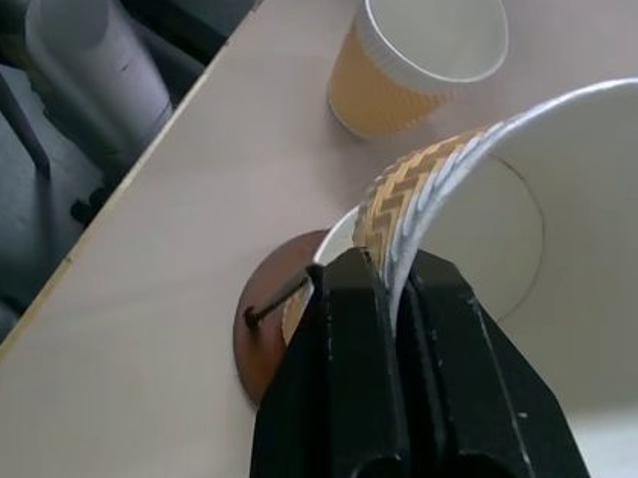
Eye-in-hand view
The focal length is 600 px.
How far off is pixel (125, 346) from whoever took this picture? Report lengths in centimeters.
Approx. 26.9cm.

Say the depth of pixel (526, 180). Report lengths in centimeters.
Approx. 13.7cm.

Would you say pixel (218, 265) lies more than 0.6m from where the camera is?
No.

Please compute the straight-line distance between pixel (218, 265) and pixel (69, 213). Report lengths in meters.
Approx. 0.830m.

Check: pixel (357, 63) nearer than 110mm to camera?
No.

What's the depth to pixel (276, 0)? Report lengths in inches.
Approx. 13.5in.

